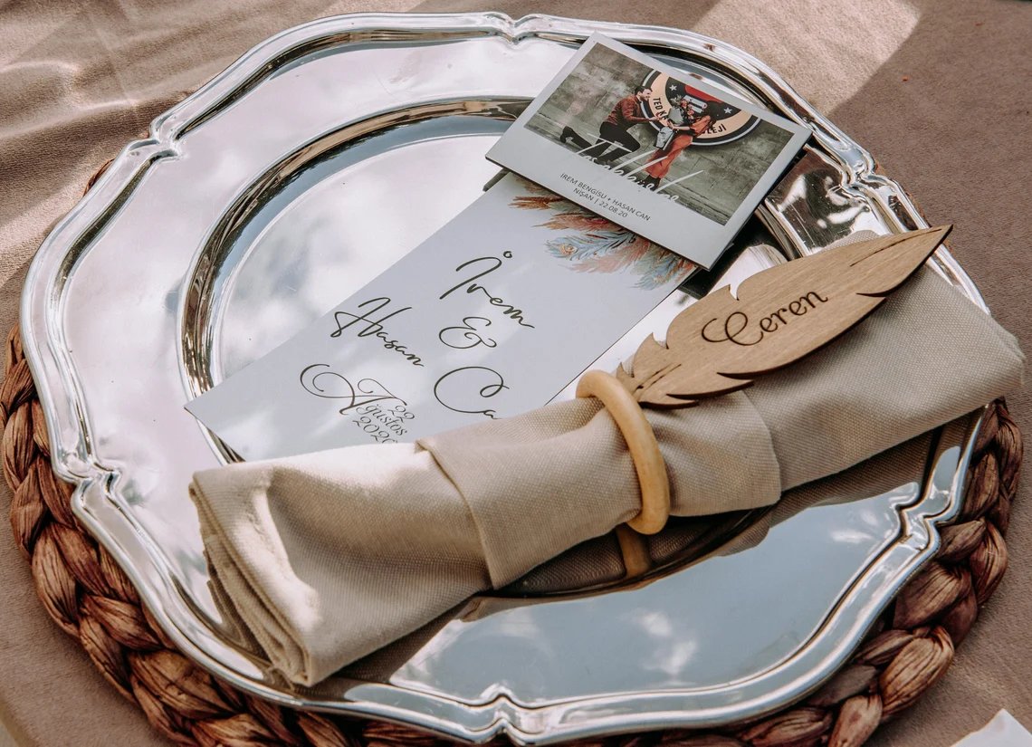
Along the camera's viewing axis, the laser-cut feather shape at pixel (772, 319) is 0.426 m out.
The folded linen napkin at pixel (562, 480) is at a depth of 0.399 m.
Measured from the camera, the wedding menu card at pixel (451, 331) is 0.464 m away.
